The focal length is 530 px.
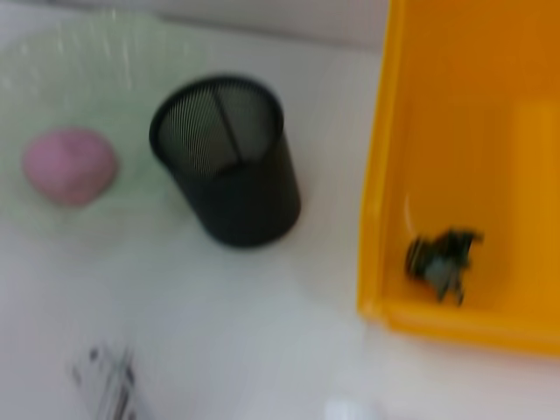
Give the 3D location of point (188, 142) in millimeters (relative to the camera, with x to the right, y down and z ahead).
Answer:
(-65, -47, 356)

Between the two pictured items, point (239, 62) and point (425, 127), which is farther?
point (239, 62)

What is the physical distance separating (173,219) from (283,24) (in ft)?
0.701

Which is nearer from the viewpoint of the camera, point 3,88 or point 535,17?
point 535,17

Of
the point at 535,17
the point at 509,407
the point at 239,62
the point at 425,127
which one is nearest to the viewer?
the point at 509,407

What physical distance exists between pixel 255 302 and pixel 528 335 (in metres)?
0.176

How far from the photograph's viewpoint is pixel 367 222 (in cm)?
26.4

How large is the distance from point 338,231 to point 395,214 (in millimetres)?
45

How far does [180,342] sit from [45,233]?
0.153m

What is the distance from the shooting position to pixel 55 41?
0.471m

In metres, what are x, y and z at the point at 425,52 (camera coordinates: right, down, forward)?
(0.104, -0.119, 0.398)

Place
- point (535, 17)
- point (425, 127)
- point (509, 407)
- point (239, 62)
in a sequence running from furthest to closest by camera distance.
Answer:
point (239, 62) → point (425, 127) → point (535, 17) → point (509, 407)

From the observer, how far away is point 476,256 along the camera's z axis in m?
0.366

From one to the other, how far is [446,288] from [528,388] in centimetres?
7.5

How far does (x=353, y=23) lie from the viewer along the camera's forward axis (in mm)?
466

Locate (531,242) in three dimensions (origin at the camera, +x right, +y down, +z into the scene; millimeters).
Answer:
(168, 22, 366)

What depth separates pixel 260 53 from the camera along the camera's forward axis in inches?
19.68

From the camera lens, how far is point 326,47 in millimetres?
491

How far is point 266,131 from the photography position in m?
0.353

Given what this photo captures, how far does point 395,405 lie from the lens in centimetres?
32.7

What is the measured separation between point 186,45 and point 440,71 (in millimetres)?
233

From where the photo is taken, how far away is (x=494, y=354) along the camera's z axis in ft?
1.098
